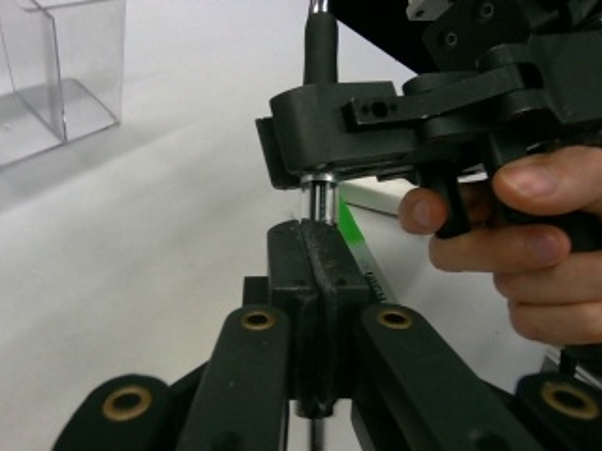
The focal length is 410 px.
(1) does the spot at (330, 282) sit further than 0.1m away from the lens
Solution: No.
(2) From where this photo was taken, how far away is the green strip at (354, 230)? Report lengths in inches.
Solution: 10.3in.
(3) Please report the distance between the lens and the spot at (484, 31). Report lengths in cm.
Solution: 17.9cm.
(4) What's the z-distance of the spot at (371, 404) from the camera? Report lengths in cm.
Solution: 7.3cm.
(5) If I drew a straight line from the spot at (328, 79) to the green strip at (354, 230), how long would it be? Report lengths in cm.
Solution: 14.5cm.
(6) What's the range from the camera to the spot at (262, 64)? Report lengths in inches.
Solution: 14.8in.
